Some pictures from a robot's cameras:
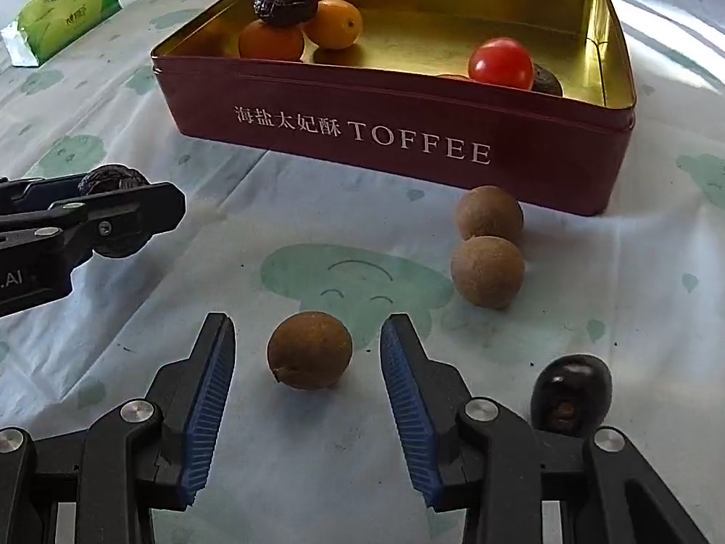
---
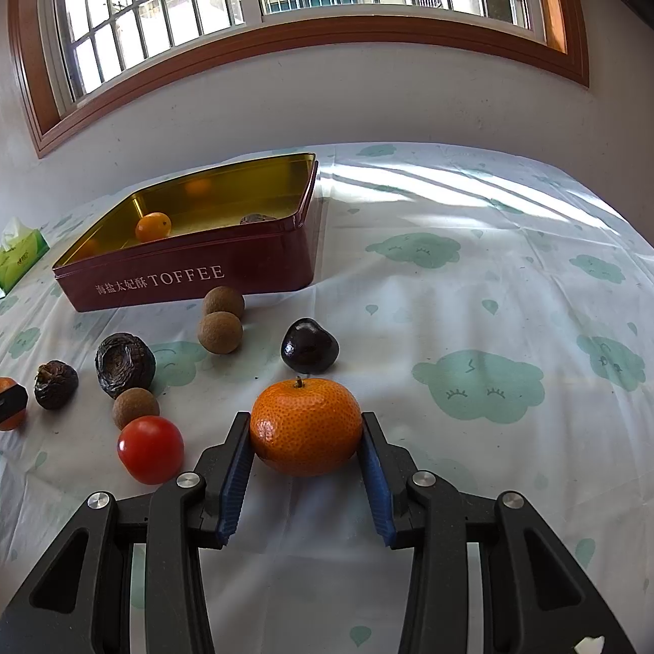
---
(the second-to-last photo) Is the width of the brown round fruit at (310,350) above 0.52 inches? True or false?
True.

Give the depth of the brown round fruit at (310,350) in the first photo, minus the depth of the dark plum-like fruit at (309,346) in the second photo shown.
-1.0 inches.

